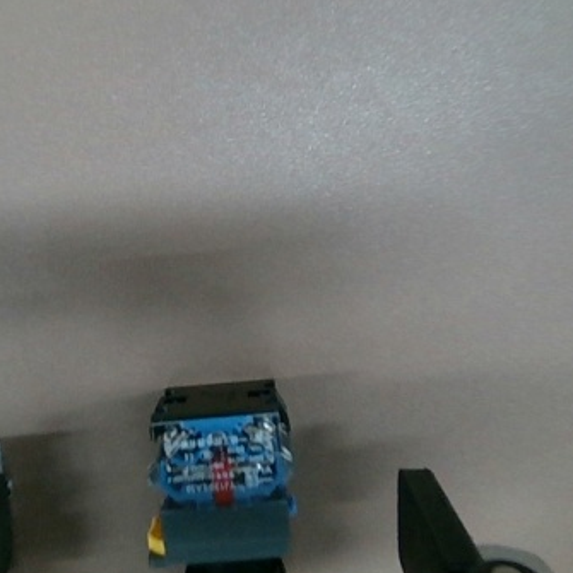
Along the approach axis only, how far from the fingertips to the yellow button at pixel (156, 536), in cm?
Approximately 1.3 cm.

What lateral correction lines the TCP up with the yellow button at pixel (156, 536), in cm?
1.4 cm to the left.

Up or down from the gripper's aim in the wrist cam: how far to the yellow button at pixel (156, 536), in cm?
2.2 cm down.

